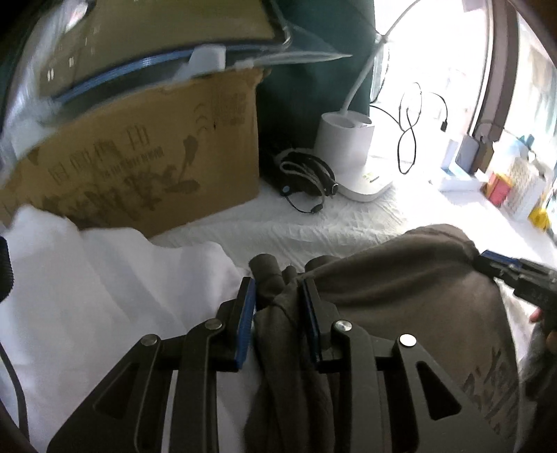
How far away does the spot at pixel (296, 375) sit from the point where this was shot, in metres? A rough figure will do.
Around 0.09 m.
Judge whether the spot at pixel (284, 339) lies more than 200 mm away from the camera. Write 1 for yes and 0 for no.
0
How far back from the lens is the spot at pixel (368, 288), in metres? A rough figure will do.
Around 0.13 m.
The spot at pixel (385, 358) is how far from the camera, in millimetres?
Around 62 mm.
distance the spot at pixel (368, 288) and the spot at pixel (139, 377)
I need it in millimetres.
Around 135 mm.
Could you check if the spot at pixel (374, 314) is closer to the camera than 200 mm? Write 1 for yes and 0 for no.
1
